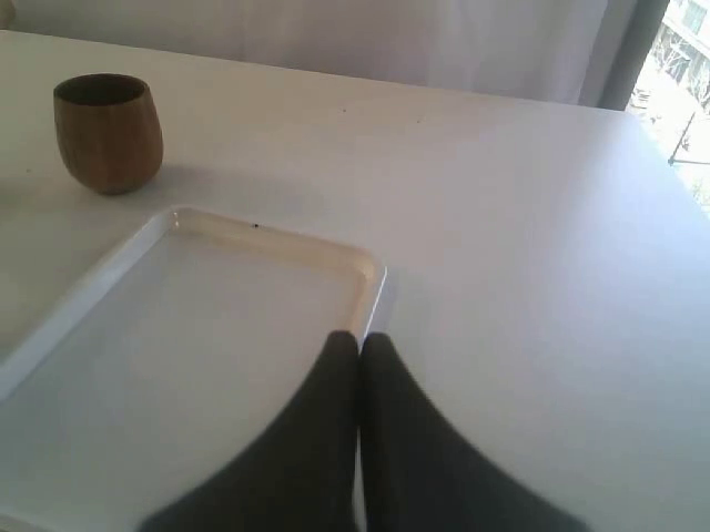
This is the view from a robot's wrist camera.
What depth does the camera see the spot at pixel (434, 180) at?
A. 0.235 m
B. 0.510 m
B
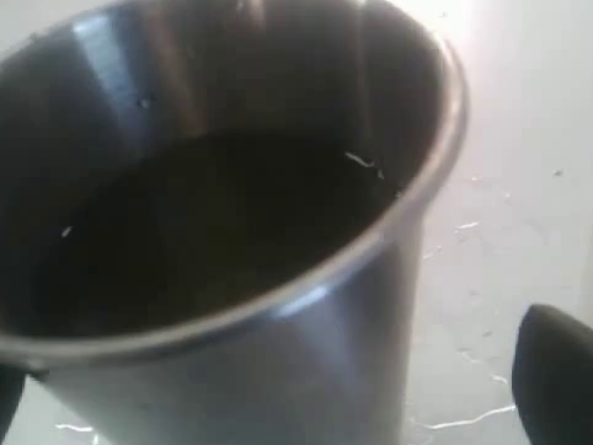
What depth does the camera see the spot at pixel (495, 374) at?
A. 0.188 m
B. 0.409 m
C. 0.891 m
A
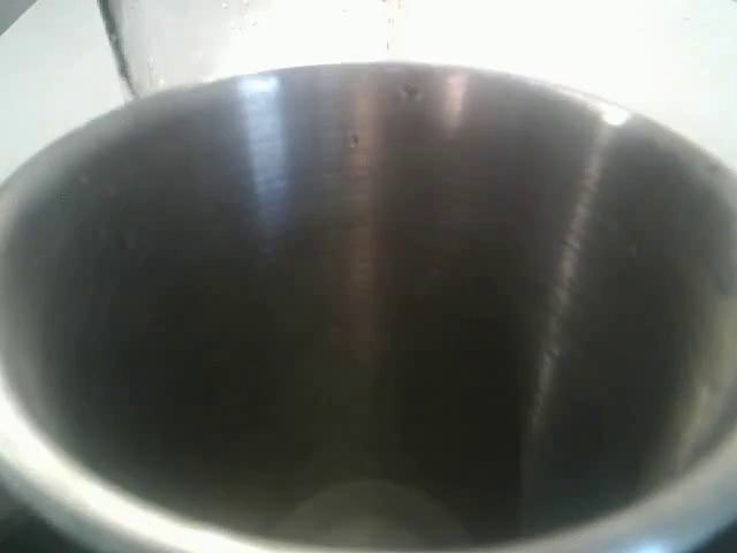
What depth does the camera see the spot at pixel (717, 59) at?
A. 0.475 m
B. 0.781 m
A
